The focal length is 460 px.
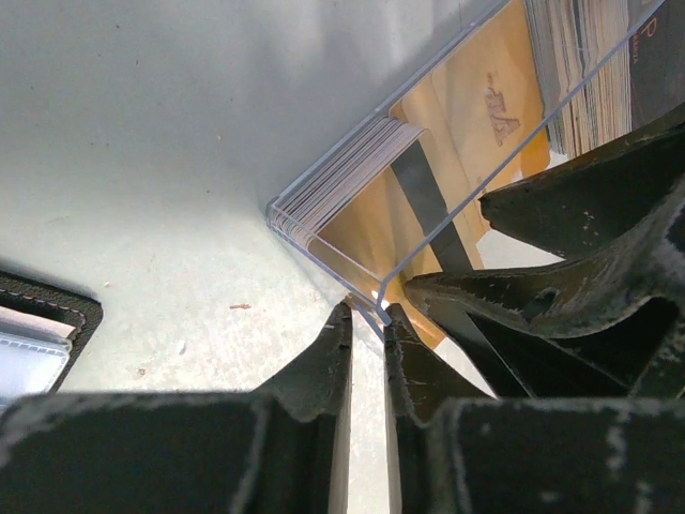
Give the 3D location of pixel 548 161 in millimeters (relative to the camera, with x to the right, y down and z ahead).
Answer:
(104, -48, 225)

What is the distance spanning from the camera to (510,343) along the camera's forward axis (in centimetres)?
12.3

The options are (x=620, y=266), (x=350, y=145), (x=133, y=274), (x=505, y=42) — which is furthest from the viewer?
(x=505, y=42)

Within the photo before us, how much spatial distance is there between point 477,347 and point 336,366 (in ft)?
0.21

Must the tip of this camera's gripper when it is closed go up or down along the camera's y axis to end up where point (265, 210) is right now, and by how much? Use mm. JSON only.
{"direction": "up", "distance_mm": 35}

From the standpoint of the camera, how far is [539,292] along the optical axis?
9.2 centimetres

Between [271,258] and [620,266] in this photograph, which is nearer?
[620,266]

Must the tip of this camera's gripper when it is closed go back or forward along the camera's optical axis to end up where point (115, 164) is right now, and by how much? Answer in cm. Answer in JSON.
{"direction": "back", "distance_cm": 2.6}

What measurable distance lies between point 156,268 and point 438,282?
0.09 metres

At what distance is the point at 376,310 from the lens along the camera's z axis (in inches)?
5.51

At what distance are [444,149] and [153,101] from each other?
103 millimetres

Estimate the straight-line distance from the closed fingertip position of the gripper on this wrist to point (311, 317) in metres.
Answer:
0.04

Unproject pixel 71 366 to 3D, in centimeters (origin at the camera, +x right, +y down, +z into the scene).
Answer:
(-7.5, 3.1, 13.3)

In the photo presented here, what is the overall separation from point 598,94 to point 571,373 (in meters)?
0.12

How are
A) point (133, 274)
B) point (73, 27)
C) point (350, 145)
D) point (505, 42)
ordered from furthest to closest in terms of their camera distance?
point (505, 42) > point (350, 145) > point (133, 274) > point (73, 27)

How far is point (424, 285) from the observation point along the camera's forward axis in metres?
0.15

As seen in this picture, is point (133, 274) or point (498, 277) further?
point (133, 274)

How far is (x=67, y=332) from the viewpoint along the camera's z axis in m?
0.13

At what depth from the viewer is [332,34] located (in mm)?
143

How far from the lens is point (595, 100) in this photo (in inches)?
6.97

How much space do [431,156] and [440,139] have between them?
0.03m

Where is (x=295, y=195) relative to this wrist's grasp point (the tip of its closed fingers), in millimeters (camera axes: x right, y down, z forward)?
(-24, -39, 2)

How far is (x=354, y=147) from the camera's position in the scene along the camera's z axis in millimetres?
156

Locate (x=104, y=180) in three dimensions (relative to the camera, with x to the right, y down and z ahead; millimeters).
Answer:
(-61, -20, 123)

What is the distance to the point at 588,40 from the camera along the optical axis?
0.538ft

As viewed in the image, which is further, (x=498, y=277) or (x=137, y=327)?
(x=137, y=327)

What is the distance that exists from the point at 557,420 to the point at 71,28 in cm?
12.5
